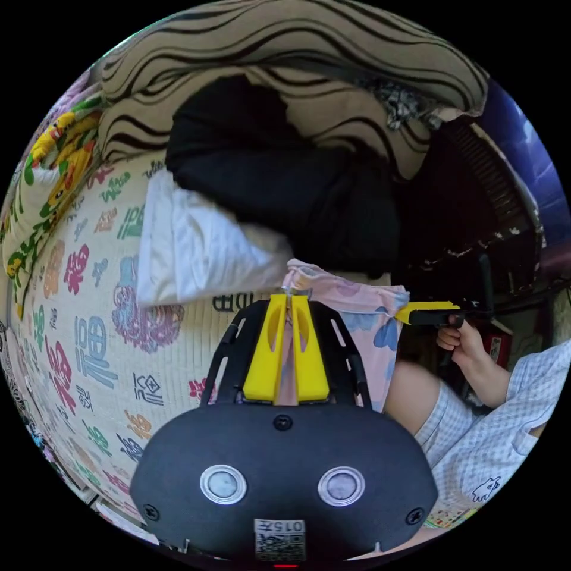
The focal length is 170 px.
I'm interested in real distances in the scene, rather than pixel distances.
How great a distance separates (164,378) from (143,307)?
0.115m

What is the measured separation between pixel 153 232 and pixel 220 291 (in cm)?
14.4

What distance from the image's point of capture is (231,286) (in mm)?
172

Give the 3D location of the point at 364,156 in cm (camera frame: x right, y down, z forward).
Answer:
(13.8, -24.6, 22.3)

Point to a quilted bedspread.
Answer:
(89, 333)

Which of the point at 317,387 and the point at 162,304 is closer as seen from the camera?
the point at 317,387

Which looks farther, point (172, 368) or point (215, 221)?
point (172, 368)

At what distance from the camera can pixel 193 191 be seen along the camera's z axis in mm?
161

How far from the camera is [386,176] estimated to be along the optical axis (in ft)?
0.710

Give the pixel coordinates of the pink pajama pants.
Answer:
(363,315)

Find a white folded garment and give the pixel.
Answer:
(190,249)

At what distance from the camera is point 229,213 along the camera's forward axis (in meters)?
0.169

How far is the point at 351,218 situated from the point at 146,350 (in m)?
0.355

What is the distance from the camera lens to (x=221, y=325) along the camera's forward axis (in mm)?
228

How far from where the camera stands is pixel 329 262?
23.6 centimetres

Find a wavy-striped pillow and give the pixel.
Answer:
(286, 41)

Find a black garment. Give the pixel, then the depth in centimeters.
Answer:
(279, 179), 16.7 centimeters

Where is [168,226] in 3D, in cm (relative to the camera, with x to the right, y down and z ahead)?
(-16.1, -8.8, 17.9)

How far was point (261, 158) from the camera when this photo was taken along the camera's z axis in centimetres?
18.1

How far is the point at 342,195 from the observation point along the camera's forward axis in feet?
0.585

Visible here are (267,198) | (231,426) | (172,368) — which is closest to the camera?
(231,426)

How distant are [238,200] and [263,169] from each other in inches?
2.36
